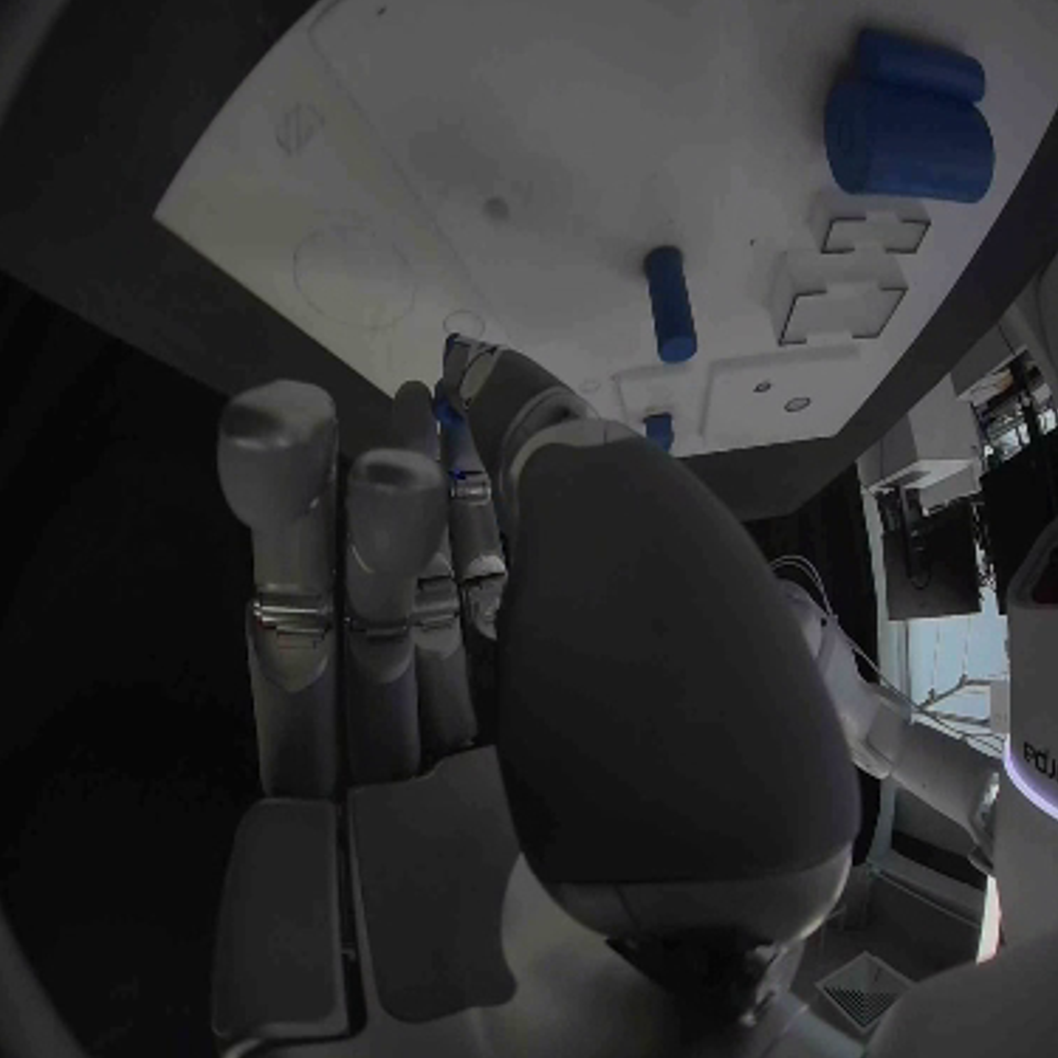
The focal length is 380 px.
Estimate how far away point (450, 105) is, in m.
0.085
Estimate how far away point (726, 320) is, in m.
0.194
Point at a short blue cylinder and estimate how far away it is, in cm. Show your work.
Location: (675, 328)
Edges: (661, 248), (679, 360)
Span in the image = sqrt((679 - 661)^2 + (360 - 248)^2) = 113 px
Actual span ≈ 4.0 cm
Depth = focal length * actual span / span in the image = 380 * 4.0 / 113 = 13.5 cm
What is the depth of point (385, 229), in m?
0.137
